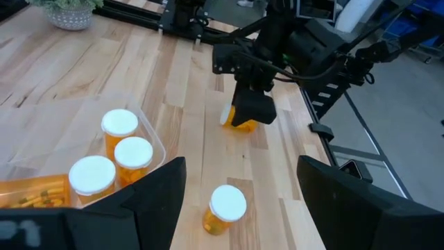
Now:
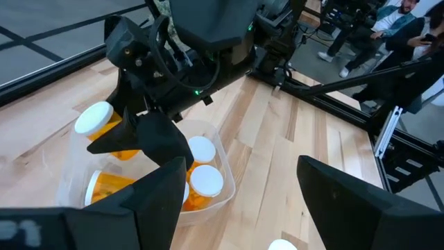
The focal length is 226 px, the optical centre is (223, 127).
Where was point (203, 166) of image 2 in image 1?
[127, 139]
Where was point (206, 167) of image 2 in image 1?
[131, 139]
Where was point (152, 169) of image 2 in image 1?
[73, 159]
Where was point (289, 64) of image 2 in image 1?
[205, 13]
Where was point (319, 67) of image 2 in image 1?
[240, 12]
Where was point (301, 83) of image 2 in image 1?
[220, 31]
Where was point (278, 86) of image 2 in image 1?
[198, 39]
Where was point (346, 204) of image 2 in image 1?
on the gripper
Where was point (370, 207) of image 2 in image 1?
on the gripper
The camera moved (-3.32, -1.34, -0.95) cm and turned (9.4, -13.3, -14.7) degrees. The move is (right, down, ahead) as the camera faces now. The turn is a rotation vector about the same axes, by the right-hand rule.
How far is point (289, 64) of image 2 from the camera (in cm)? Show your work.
Same point in image 1: (205, 13)
Lens distortion: small
Corrected for the turn = (205, 13) rotated by (-9.4, 13.3, 14.7) degrees = (281, 60)
Disparity in x = 281 - 289 = -8 px, too small to triangulate
Depth by eye ≈ 78.3 cm
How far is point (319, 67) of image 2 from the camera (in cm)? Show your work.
Same point in image 1: (240, 12)
Lens distortion: small
Corrected for the turn = (240, 12) rotated by (-9.4, 13.3, 14.7) degrees = (316, 65)
Disparity in x = 316 - 319 = -3 px, too small to triangulate
Depth by eye ≈ 306.2 cm
